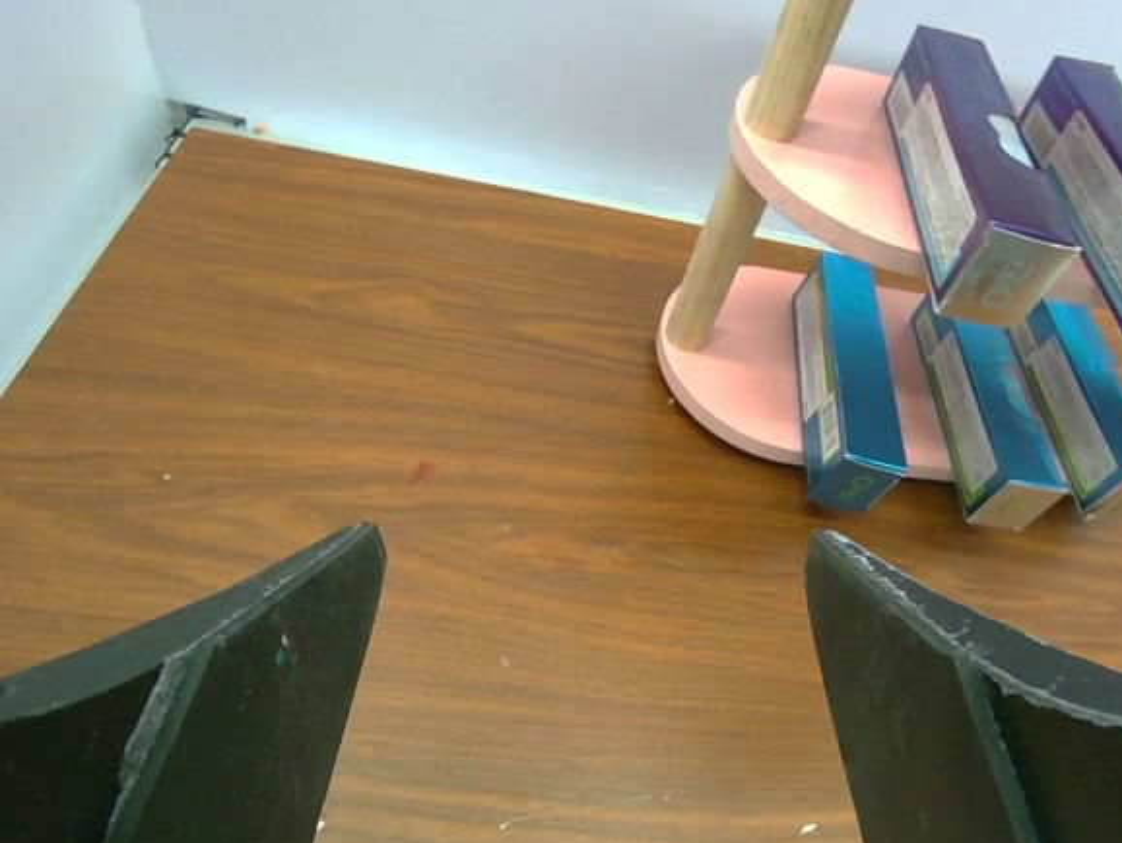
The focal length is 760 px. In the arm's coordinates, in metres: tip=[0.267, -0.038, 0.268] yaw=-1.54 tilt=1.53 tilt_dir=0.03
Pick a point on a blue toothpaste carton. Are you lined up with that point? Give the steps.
Blue toothpaste carton: at (851, 426)
Going straight down, the gripper lands at: (495, 831)
Error right in the image: about 0.178 m
Error up in the image: about 0.206 m
Image right, in the arm's axes = (cos(yaw), sin(yaw)) = (cos(-1.54), sin(-1.54)) = (0.031, -1.000)
Image up, in the arm's axes = (-sin(yaw), cos(yaw)) = (1.000, 0.031)
Move = error right * image right + error up * image up = 0.178 * (0.031, -1.000) + 0.206 * (1.000, 0.031) = (0.212, -0.172) m
New position = tip + move = (0.267, -0.038) + (0.212, -0.172) = (0.479, -0.210) m
Distance to move = sqrt(0.212^2 + (-0.172)^2) = 0.273 m
Lined up (within 0.02 m)? 0.273 >= 0.02, so no
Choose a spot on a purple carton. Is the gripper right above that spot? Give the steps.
Purple carton: at (998, 241)
Going straight down, the gripper lands at: (495, 831)
Error right in the image: about 0.161 m
Error up in the image: about 0.170 m
Image right, in the arm's axes = (cos(yaw), sin(yaw)) = (cos(-1.54), sin(-1.54)) = (0.031, -1.000)
Image up, in the arm's axes = (-sin(yaw), cos(yaw)) = (1.000, 0.031)
Move = error right * image right + error up * image up = 0.161 * (0.031, -1.000) + 0.170 * (1.000, 0.031) = (0.175, -0.156) m
New position = tip + move = (0.267, -0.038) + (0.175, -0.156) = (0.442, -0.194) m
Distance to move = sqrt(0.175^2 + (-0.156)^2) = 0.234 m
Lined up (within 0.02 m)? 0.234 >= 0.02, so no
